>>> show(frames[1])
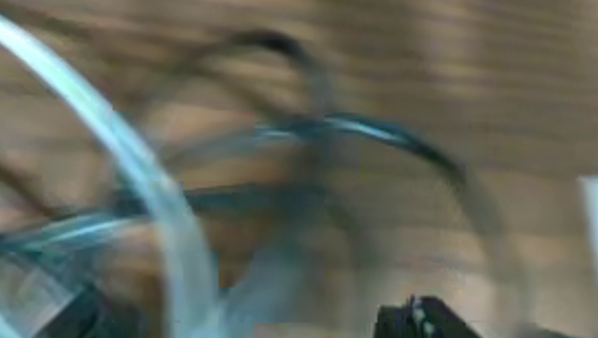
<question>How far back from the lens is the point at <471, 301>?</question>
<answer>29.4 cm</answer>
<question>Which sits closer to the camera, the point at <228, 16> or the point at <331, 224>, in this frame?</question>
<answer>The point at <228, 16></answer>
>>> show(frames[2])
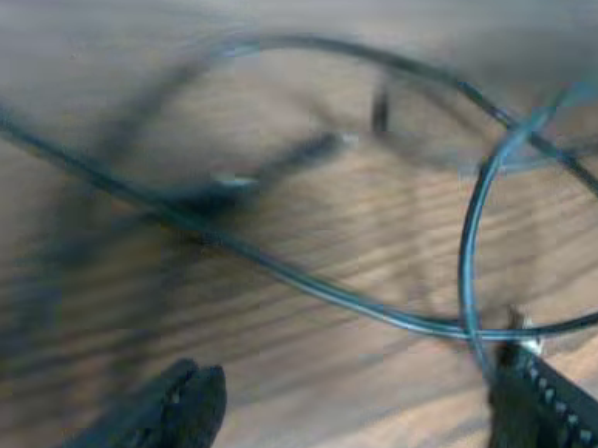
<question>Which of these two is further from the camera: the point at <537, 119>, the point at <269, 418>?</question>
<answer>The point at <537, 119></answer>
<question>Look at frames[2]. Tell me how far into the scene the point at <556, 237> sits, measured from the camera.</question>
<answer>22.2 cm</answer>
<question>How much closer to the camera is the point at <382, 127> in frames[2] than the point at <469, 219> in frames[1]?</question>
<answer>6.9 cm</answer>
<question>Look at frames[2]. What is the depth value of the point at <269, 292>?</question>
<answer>17.4 cm</answer>
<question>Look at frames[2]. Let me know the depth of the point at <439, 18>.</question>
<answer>24.7 cm</answer>
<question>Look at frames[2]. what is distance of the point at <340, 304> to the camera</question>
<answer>18.0 cm</answer>
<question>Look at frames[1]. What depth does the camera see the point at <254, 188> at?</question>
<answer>20.5 cm</answer>
